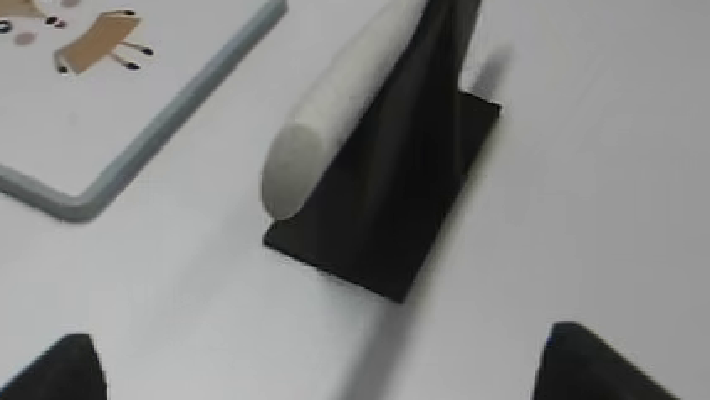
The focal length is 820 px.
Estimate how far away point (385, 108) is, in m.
0.32
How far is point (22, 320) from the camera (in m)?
0.38
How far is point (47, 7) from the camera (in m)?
0.51
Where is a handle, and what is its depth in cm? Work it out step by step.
Location: (328, 111)
Edge pixels: (321, 75), (366, 106)
Apparent size = √((366 - 321)² + (106 - 75)²) = 55 px
Actual size ≈ 1.9 cm
Distance = focal length × actual size / apparent size = 820 × 1.9 / 55 = 28.3 cm
